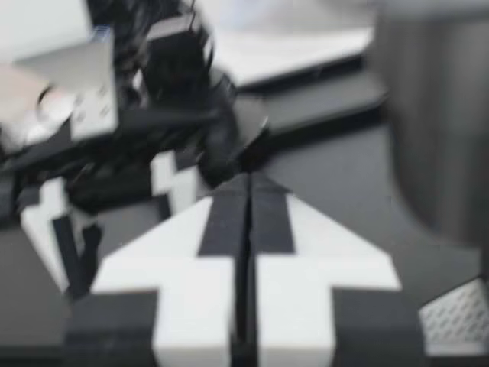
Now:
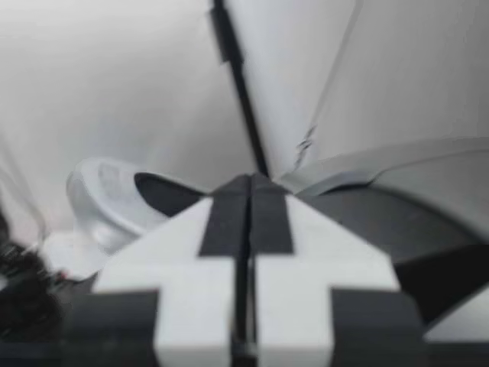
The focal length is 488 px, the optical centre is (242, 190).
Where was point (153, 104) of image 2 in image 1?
out of view
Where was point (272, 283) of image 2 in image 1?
moved
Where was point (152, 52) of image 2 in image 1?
out of view
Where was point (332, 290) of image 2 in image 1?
on the gripper
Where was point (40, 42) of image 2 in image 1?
out of view
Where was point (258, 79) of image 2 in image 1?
out of view
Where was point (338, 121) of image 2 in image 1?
out of view
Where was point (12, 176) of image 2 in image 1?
out of view
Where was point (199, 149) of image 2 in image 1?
out of view
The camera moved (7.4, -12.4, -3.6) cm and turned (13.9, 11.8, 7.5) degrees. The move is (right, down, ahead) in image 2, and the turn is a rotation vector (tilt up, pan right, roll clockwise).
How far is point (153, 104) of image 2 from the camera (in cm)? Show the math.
Match in image 1: out of view, so can't triangulate
Estimated depth: about 79.5 cm
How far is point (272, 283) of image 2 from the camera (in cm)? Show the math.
Match in image 1: it moved, so can't triangulate
Estimated depth: about 6.8 cm
